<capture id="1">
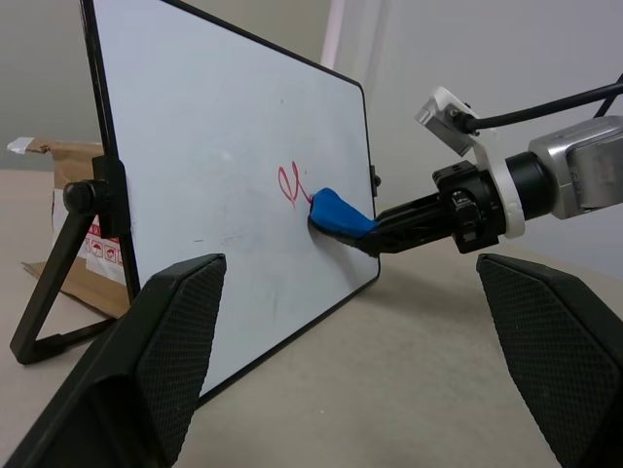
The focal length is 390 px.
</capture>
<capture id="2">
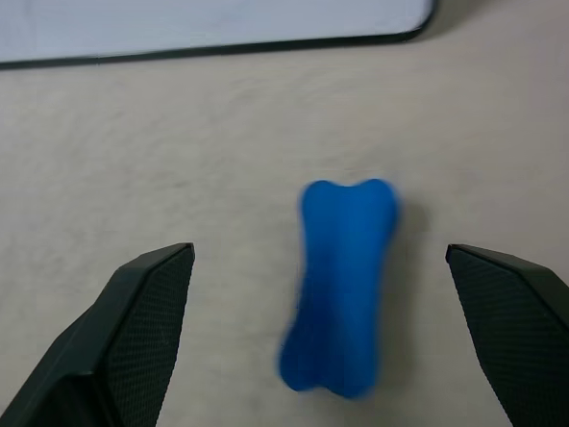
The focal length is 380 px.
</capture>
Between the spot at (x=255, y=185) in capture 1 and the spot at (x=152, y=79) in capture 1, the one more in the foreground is the spot at (x=152, y=79) in capture 1.
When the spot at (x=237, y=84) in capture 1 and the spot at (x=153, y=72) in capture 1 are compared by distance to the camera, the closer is the spot at (x=153, y=72) in capture 1.
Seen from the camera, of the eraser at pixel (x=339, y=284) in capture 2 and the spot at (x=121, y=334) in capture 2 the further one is the eraser at pixel (x=339, y=284) in capture 2.
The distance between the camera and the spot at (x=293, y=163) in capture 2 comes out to 0.19 m.
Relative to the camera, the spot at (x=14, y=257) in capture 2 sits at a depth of 0.20 m.
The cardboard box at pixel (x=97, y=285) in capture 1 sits 0.26 m from the camera.
